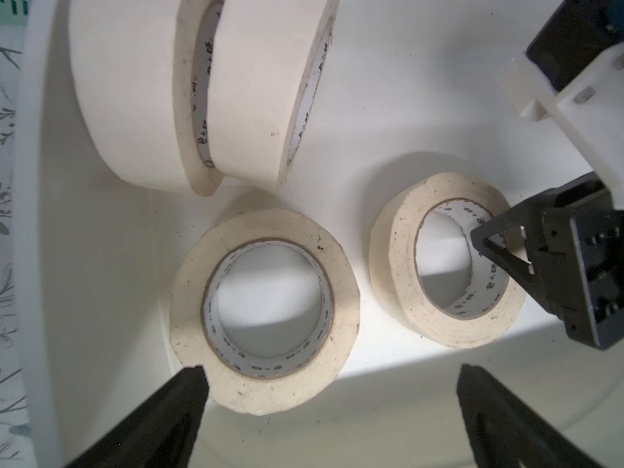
> If the gripper moves right, does it get farther from the gripped roll located at [443, 259]? (yes/no)
no
> Is moving left what the flat roll located at [266, 313] must do to come in line with the stationary gripper? (yes/no)
no
